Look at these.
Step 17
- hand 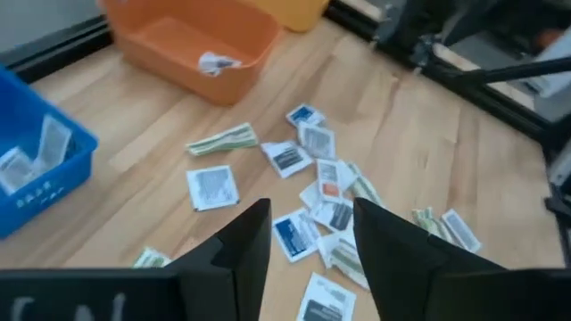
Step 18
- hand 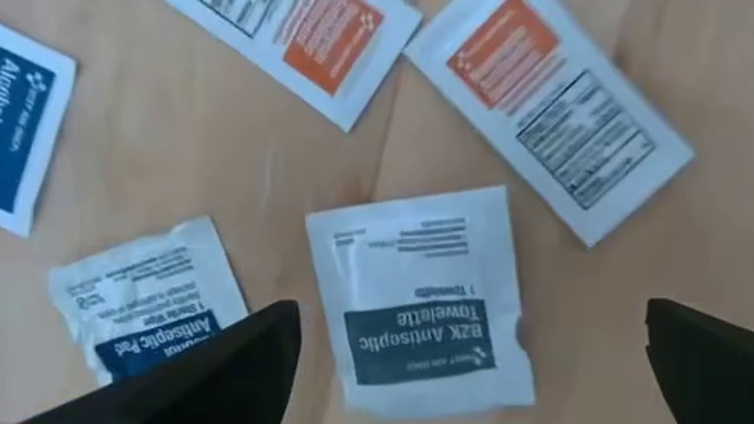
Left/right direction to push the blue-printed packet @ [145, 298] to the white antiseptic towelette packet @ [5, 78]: left.
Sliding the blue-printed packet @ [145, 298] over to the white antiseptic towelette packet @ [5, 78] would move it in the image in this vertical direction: up.
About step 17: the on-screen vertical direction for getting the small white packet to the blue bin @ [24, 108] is up
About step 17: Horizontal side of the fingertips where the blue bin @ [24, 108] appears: left
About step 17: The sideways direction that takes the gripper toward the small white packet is left.
